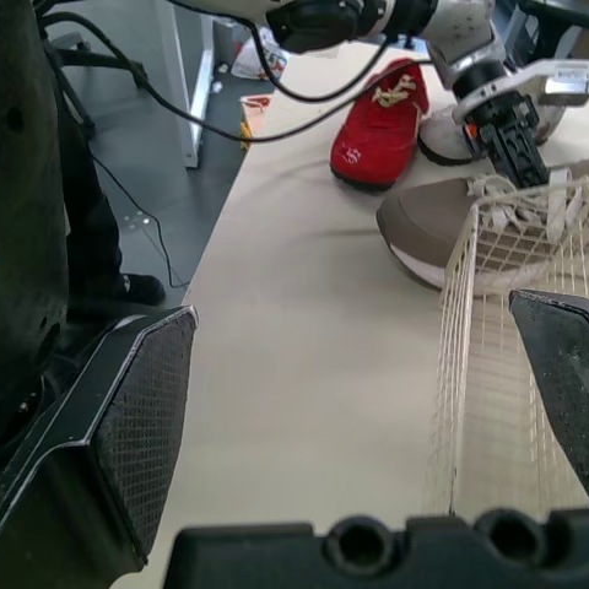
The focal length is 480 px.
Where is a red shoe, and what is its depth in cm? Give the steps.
Position in the image: (374, 144)
Endpoints: (353, 108), (415, 139)
Span in the image = √((415 − 353)² + (139 − 108)²) = 69 px
Physical span ≈ 7.0 cm
Depth = focal length × physical span ÷ span in the image = 480 × 7.0 ÷ 69 = 48.7 cm
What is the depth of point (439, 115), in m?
0.479
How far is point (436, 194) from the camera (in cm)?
37.8
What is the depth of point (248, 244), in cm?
41.5
